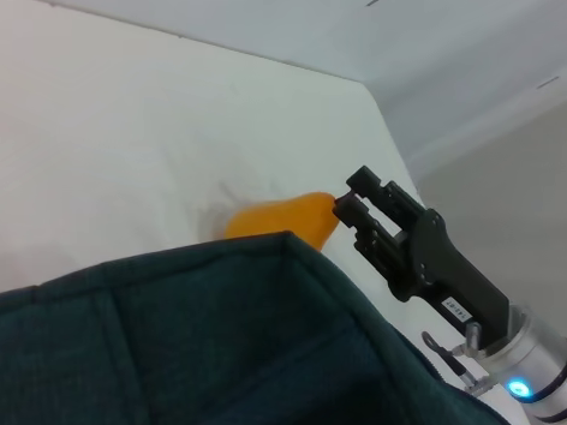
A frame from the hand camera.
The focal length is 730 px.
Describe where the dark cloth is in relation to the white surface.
The dark cloth is in front of the white surface, covering part of it from view.
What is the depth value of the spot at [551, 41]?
104.5 centimetres
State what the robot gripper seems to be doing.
Grasping or releasing an orange object.
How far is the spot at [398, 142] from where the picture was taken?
130.1 centimetres
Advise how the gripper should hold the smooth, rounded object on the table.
Grip it gently but securely.
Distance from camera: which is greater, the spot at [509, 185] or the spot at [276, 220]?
the spot at [509, 185]
